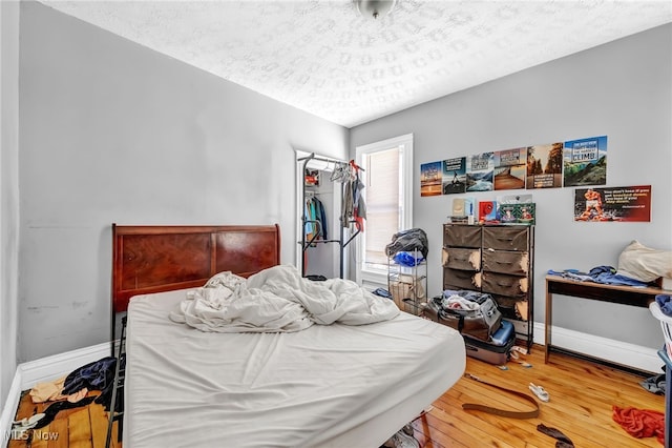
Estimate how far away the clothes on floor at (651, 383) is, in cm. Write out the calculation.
Endpoints: (640, 383), (665, 383)
Physical size ≈ 16.8 cm
Size in pixels = 665 - 640 = 25 px
Focal length ≈ 280 px
Distance = focal length · physical size / size in pixels = 280 · 16.8 / 25 = 188.2 cm
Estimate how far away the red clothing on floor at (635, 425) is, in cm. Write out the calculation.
Endpoints: (612, 415), (664, 429)
Physical size ≈ 30.0 cm
Size in pixels = √((664 - 612)² + (429 - 415)²) = 54 px
Distance = focal length · physical size / size in pixels = 280 · 30.0 / 54 = 155.6 cm
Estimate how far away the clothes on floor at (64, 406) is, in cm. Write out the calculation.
Endpoints: (32, 427), (95, 396)
Physical size ≈ 41.8 cm
Size in pixels = √((95 - 32)² + (427 - 396)²) = 70 px
Distance = focal length · physical size / size in pixels = 280 · 41.8 / 70 = 167.2 cm
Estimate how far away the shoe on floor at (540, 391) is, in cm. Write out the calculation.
Endpoints: (530, 383), (548, 401)
Physical size ≈ 17.4 cm
Size in pixels = √((548 - 530)² + (401 - 383)²) = 25 px
Distance = focal length · physical size / size in pixels = 280 · 17.4 / 25 = 194.9 cm
